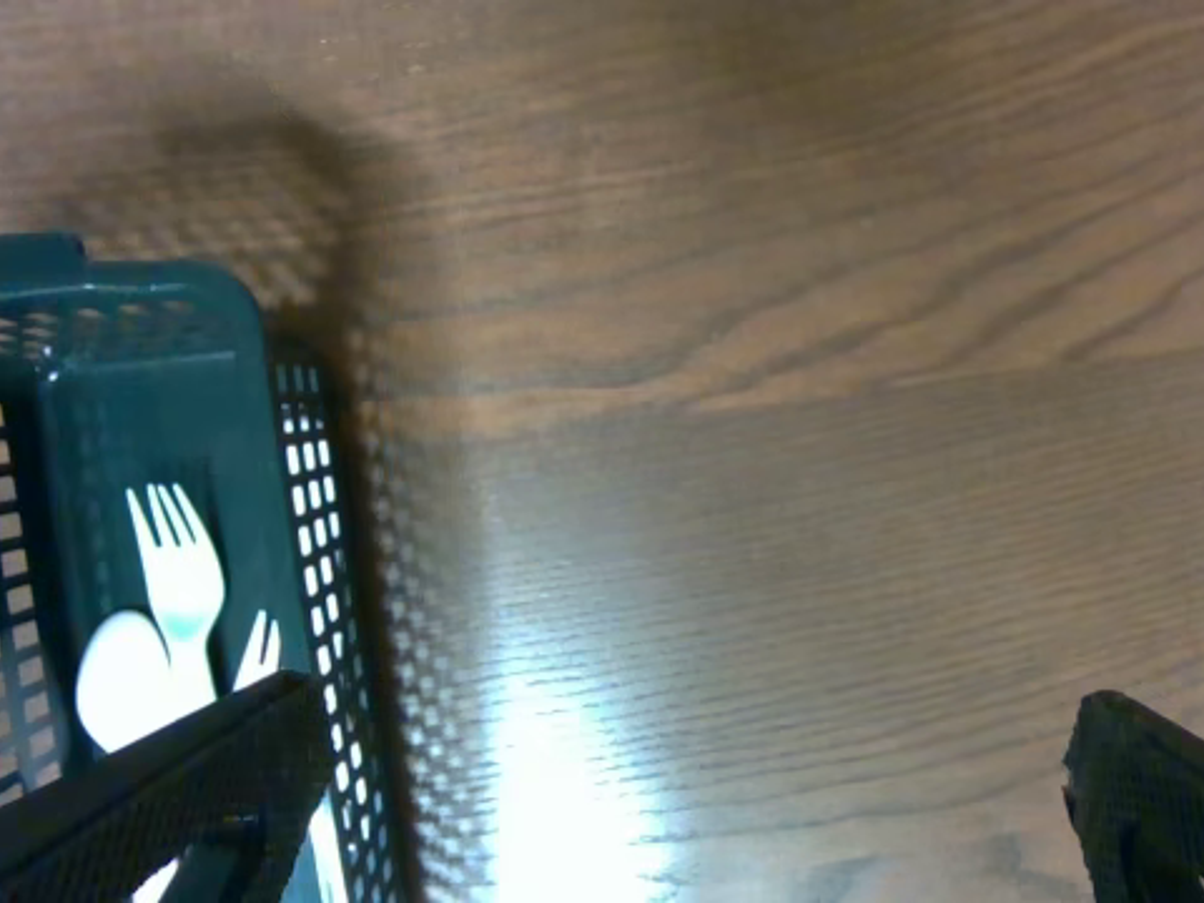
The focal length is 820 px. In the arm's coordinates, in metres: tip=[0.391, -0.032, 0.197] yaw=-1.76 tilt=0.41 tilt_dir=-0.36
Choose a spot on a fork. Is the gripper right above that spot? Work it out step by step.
Fork: at (184, 578)
Where the gripper would land: (654, 529)
Offset right in the picture: about -0.165 m
Offset up in the picture: about -0.015 m
Picture right, in the arm's axes = (cos(yaw), sin(yaw)) = (cos(-1.76), sin(-1.76)) = (-0.188, -0.982)
Picture up, in the arm's axes = (-sin(yaw), cos(yaw)) = (0.982, -0.188)
Move = offset right * picture right + offset up * picture up = -0.165 * (-0.188, -0.982) + (-0.015) * (0.982, -0.188) = (0.016, 0.165) m
New position = tip + move = (0.391, -0.032) + (0.016, 0.165) = (0.407, 0.133) m
Length of the move = sqrt(0.016^2 + 0.165^2) = 0.166 m
Lined up (within 0.02 m)? 0.166 >= 0.02, so no
